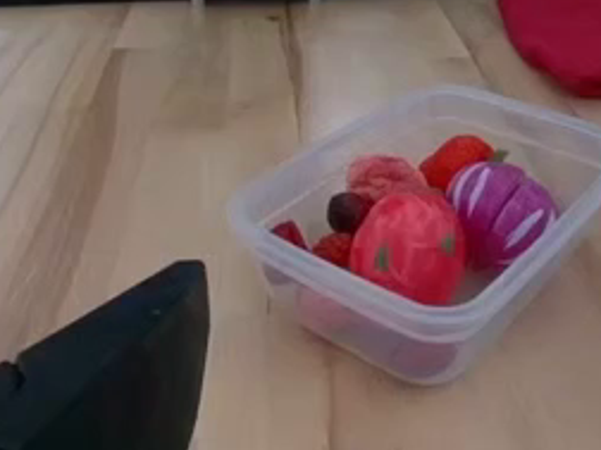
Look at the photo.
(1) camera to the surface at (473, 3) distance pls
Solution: 691 millimetres
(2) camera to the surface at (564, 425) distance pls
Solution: 287 millimetres
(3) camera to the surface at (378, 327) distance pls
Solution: 295 millimetres
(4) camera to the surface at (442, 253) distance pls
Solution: 313 millimetres
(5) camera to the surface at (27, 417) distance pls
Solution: 66 millimetres
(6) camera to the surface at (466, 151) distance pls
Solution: 381 millimetres
